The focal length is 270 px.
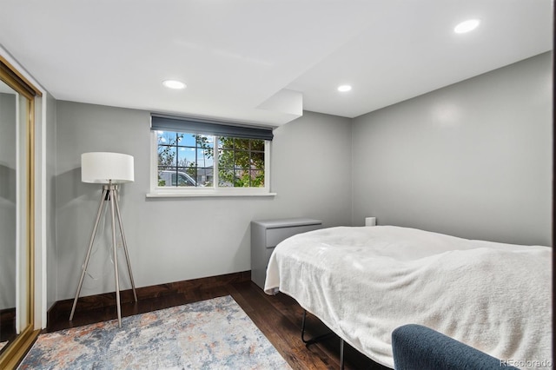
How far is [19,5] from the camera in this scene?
1.32 metres

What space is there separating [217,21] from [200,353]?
2.19 meters

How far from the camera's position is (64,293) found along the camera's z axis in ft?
9.02

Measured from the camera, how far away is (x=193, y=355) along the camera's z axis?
1985 mm

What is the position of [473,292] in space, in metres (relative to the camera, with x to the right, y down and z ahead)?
(0.80, 0.44, 1.13)

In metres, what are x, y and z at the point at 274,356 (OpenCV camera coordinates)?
(-0.02, 1.22, 1.96)

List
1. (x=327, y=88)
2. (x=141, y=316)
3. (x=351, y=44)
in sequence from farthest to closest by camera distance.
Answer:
(x=327, y=88) → (x=141, y=316) → (x=351, y=44)

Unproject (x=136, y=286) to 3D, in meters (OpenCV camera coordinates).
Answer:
(-1.56, 1.12, 3.03)

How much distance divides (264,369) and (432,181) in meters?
2.67

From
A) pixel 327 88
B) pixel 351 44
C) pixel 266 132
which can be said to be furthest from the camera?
pixel 266 132

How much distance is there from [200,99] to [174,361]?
2205 millimetres

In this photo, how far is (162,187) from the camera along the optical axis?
3.24 meters

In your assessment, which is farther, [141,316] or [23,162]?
[141,316]

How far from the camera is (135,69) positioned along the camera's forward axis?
2033 millimetres

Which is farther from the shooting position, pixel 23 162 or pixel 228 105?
pixel 228 105

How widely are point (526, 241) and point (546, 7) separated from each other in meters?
1.83

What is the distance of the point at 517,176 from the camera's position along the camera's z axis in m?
2.48

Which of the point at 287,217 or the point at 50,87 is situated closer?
the point at 50,87

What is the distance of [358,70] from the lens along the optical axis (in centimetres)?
263

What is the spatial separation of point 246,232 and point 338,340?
1.78m

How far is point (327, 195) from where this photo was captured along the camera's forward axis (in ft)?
13.7

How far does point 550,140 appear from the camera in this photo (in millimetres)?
2348

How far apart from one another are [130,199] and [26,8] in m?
1.98
